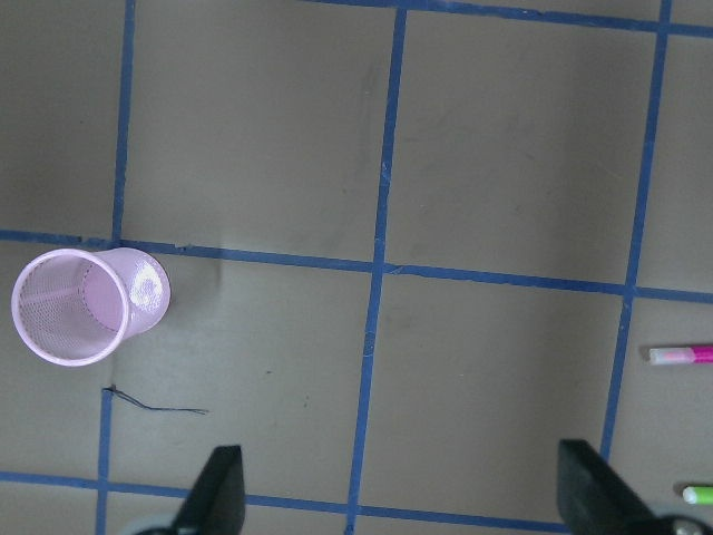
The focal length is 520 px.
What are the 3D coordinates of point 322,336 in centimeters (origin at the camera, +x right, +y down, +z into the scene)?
(-3.4, 6.4, 49.4)

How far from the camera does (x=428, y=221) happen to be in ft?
1.582

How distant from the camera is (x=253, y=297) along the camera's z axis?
0.490m

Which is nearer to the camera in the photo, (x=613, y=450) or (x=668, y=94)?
(x=668, y=94)

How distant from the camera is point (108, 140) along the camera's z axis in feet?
1.554

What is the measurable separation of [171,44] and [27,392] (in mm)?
358

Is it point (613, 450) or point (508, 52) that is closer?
point (508, 52)

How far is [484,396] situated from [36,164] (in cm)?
47.3

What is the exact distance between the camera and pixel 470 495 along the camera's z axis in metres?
0.511

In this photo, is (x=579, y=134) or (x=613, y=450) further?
(x=613, y=450)

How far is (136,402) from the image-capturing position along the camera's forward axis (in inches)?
19.73

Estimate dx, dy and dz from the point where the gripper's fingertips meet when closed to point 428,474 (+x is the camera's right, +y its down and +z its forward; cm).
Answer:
(5.7, 14.4, 34.8)

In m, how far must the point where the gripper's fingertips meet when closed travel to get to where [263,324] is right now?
0.348

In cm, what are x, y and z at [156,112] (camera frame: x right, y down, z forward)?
(-18.3, -14.3, 47.1)

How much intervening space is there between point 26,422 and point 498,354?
46.3cm

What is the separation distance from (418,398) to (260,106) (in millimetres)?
311

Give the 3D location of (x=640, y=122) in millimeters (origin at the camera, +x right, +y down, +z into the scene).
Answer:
(258, -135, 472)

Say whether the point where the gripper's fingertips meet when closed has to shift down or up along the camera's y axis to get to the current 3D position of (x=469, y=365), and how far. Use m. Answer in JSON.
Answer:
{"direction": "down", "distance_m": 0.034}

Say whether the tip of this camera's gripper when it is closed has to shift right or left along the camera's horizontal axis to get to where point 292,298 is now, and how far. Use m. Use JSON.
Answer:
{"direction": "left", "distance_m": 0.074}

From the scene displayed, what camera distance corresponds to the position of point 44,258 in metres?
0.387

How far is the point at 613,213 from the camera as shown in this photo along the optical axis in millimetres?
481

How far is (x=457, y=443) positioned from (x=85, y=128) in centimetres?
45.8

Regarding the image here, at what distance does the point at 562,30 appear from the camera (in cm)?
46.3

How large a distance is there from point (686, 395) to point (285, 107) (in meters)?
0.470

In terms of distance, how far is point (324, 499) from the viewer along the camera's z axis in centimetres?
51.1
